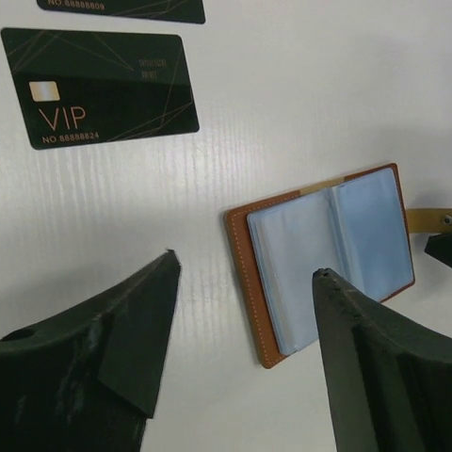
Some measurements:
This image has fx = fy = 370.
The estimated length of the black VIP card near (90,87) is 0.08 m.
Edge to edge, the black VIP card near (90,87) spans 0.05 m.
